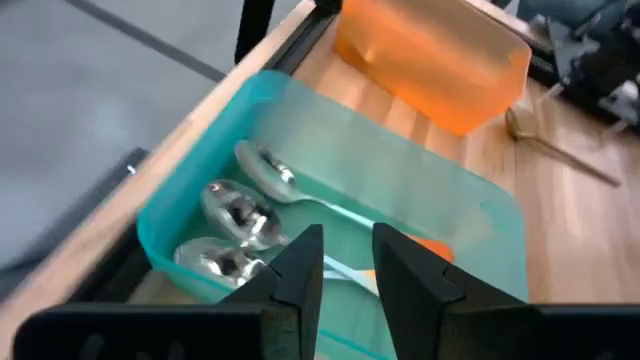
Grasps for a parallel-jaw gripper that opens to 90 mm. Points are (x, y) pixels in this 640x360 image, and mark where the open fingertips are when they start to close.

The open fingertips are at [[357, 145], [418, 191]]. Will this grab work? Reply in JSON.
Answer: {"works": false, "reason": "too_narrow"}

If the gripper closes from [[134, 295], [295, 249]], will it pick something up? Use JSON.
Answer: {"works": true}

